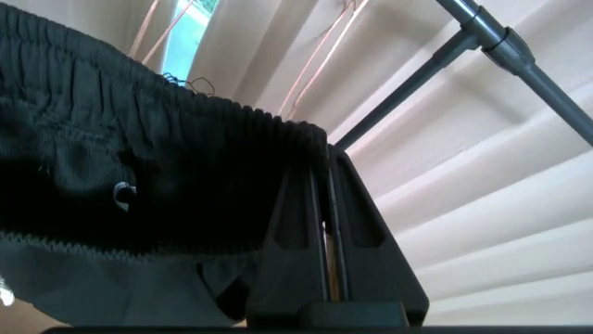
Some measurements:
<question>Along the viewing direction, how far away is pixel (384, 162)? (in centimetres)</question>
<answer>80.9 cm</answer>
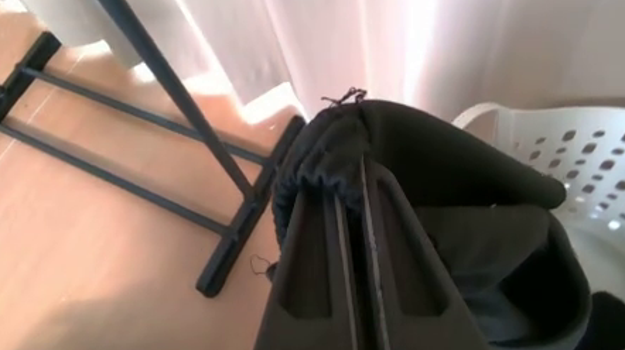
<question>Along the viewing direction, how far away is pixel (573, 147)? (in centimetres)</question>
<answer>59.5 cm</answer>
